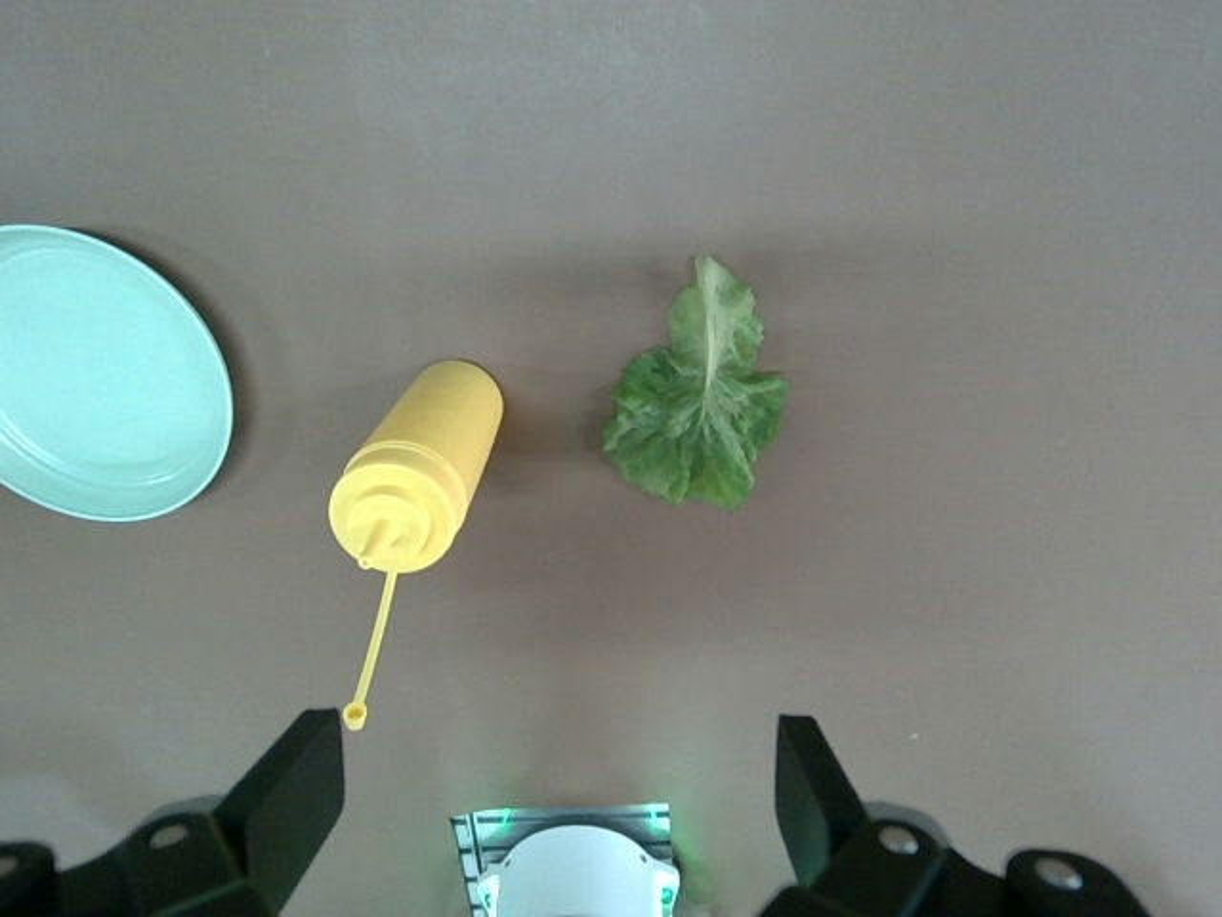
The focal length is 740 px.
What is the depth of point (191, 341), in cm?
47.7
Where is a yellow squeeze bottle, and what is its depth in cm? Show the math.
Location: (401, 497)
Edge pixels: (330, 506), (436, 559)
Size in pixels = √((436 - 330)² + (559 - 506)²) = 119 px
Real size ≈ 5.6 cm
Distance from the camera = focal length × real size / size in pixels = 740 × 5.6 / 119 = 34.8 cm
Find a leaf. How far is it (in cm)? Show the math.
Location: (694, 421)
Edge pixels: (658, 494), (751, 291)
Size in pixels = √((751 - 658)² + (494 - 291)²) = 223 px
Real size ≈ 15.3 cm
Distance from the camera = focal length × real size / size in pixels = 740 × 15.3 / 223 = 50.8 cm
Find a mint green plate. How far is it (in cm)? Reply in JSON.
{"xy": [117, 396], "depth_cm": 49.6}
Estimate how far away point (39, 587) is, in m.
0.567
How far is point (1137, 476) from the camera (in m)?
0.529
